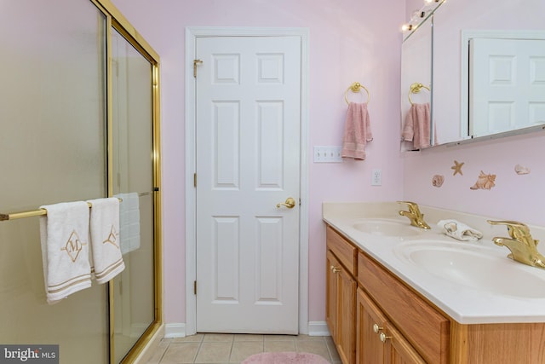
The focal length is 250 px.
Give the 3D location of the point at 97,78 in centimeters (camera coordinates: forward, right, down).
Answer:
(119, -82, -49)

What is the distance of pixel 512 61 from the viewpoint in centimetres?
102

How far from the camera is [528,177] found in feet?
3.33

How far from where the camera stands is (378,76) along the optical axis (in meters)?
1.86

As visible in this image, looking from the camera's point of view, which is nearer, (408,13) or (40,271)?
(40,271)

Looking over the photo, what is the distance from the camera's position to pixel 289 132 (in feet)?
6.02

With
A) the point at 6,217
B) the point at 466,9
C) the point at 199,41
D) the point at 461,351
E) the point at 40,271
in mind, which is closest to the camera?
the point at 461,351

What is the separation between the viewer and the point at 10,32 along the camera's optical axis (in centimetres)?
83

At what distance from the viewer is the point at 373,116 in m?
1.87

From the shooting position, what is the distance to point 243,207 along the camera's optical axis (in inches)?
72.7

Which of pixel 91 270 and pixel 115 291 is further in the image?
pixel 115 291

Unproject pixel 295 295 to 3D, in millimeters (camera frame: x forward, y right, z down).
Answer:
(1851, 164, 825)

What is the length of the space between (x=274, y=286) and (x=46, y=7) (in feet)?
6.18

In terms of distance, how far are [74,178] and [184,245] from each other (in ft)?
3.06

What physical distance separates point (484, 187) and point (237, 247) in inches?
58.5

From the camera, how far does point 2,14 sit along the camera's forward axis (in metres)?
0.81

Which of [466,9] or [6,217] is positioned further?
[466,9]

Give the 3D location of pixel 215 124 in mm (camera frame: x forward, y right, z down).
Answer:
(1828, -407, -410)

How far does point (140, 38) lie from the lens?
5.09 ft

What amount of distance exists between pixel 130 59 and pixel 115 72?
213 mm

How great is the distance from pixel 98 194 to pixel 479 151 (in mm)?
1838

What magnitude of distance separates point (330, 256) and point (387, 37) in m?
1.62

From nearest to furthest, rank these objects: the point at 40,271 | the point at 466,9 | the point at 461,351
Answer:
1. the point at 461,351
2. the point at 40,271
3. the point at 466,9
